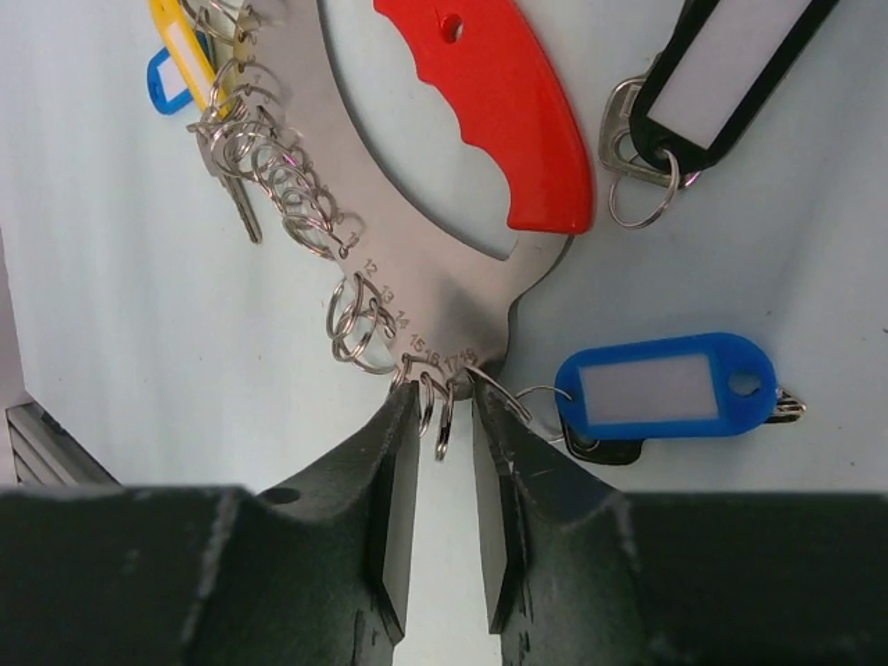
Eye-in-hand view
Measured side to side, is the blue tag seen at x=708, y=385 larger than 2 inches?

No

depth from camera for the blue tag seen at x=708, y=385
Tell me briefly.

Depth: 4.7 inches.

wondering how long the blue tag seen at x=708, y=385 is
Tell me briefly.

Maybe 1.9 inches.

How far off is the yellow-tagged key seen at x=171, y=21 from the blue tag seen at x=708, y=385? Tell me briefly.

Around 8.4 inches.

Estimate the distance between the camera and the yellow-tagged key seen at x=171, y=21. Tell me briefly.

The depth is 7.6 inches.

